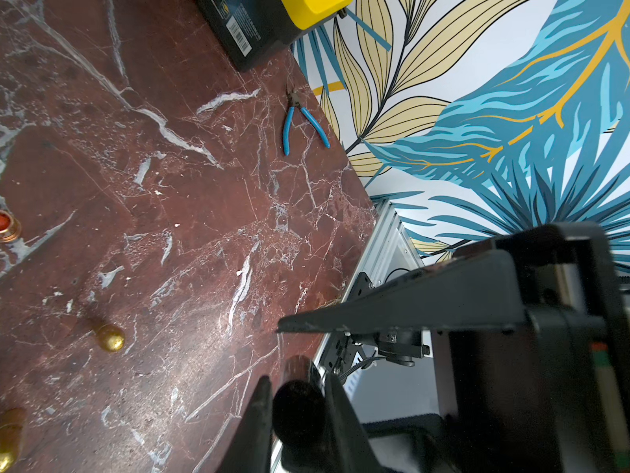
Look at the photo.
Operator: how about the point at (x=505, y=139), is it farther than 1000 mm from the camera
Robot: No
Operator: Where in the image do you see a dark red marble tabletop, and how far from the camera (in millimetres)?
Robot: (x=166, y=184), 306 mm
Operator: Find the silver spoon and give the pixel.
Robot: This photo doesn't show any silver spoon.
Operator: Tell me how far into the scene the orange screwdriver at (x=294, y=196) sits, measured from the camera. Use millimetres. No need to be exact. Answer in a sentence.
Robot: This photo doesn't show any orange screwdriver.
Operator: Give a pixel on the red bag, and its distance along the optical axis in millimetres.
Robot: This image doesn't seem to have a red bag in it.
